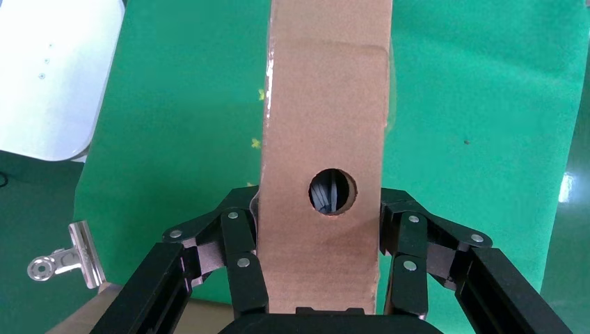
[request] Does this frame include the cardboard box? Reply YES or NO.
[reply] YES.
